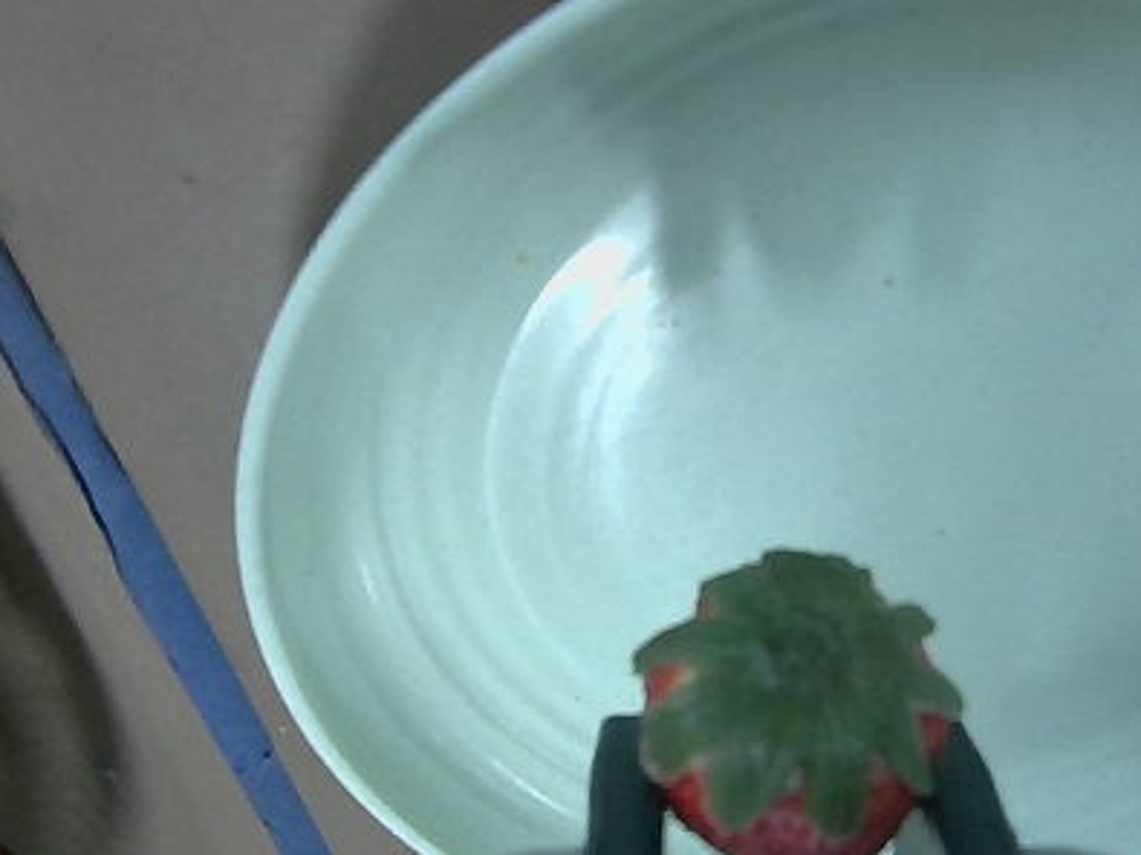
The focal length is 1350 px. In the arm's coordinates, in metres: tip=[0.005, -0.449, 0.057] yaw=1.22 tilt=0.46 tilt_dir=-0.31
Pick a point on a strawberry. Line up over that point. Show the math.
Strawberry: pixel (798, 712)
Spot straight below the gripper: (764, 505)
Gap right in the picture ≈ 0.000 m
Gap up in the picture ≈ 0.022 m (as if seen from straight overhead; perspective puts the point's pixel below the landing spot)
Picture right, in the arm's axes = (cos(yaw), sin(yaw)) = (cos(1.22), sin(1.22)) = (0.344, 0.939)
Picture up, in the arm's axes = (-sin(yaw), cos(yaw)) = (-0.939, 0.344)
Move = gap right × picture right + gap up × picture up = 0.000 × (0.344, 0.939) + 0.022 × (-0.939, 0.344) = (-0.021, 0.008) m
New position = tip + move = (0.005, -0.449) + (-0.021, 0.008) = (-0.016, -0.441) m
Length of the move = √((-0.021)² + 0.008²) = 0.022 m
Already lined up (within 0.02 m)? 0.022 ≥ 0.02, so no
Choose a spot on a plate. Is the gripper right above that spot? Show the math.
Plate: pixel (1067, 235)
Spot straight below the gripper: (764, 505)
Gap right in the picture ≈ 0.039 m
Gap up in the picture ≈ 0.043 m
Picture right, in the arm's axes = (cos(yaw), sin(yaw)) = (cos(1.22), sin(1.22)) = (0.344, 0.939)
Picture up, in the arm's axes = (-sin(yaw), cos(yaw)) = (-0.939, 0.344)
Move = gap right × picture right + gap up × picture up = 0.039 × (0.344, 0.939) + 0.043 × (-0.939, 0.344) = (-0.027, 0.051) m
New position = tip + move = (0.005, -0.449) + (-0.027, 0.051) = (-0.022, -0.398) m
Length of the move = √((-0.027)² + 0.051²) = 0.058 m
Lined up (within 0.02 m)? 0.058 ≥ 0.02, so no
